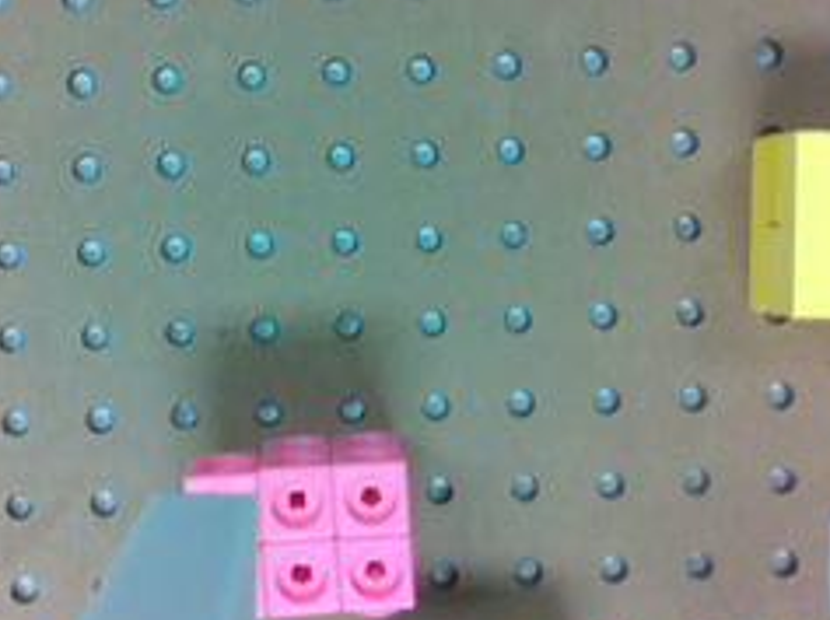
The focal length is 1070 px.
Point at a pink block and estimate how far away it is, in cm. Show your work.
Position in the image: (369, 460)
Edges: (334, 486), (407, 482)
Size in the image = √((407 − 334)² + (486 − 482)²) = 73 px
Real size ≈ 1.9 cm
Depth = focal length × real size ÷ size in the image = 1070 × 1.9 ÷ 73 = 27.8 cm
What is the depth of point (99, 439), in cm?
31.4
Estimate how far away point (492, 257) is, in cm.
31.2
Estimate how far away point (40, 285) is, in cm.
31.3
